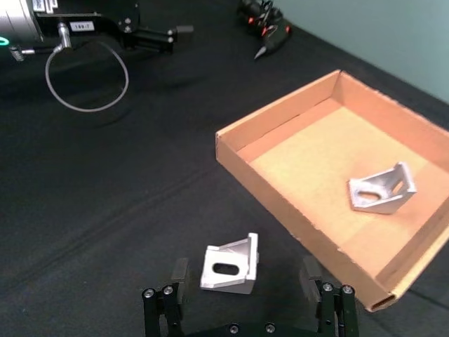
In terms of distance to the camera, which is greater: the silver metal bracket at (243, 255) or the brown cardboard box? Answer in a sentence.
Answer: The brown cardboard box is the farther one.
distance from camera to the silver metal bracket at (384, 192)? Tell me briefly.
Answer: 274 millimetres or so.
